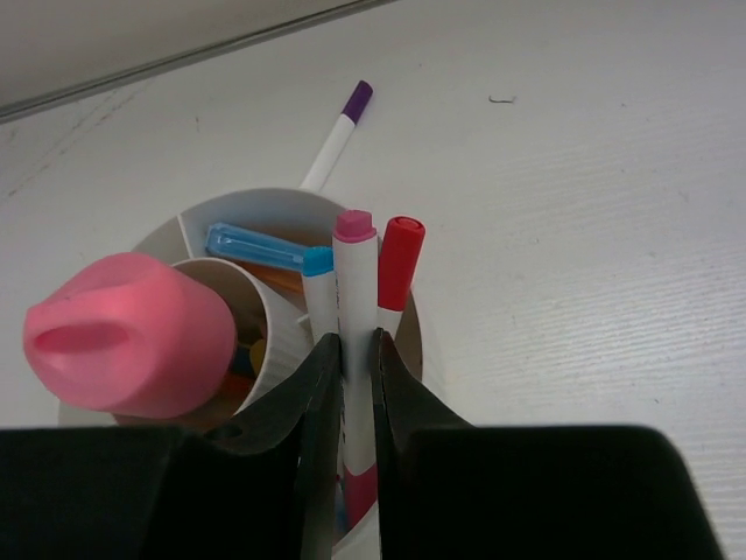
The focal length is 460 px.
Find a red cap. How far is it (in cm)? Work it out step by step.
Location: (405, 232)
Endpoints: (384, 307), (409, 218)
Apparent size = √((409 − 384)² + (307 − 218)²) = 92 px
Physical size ≈ 3.1 cm
Depth = focal length × physical size ÷ apparent size = 460 × 3.1 ÷ 92 = 15.5 cm
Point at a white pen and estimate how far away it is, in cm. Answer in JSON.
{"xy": [356, 239], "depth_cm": 12.8}
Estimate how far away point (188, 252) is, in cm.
19.9
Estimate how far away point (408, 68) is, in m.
0.322
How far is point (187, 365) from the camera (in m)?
0.122
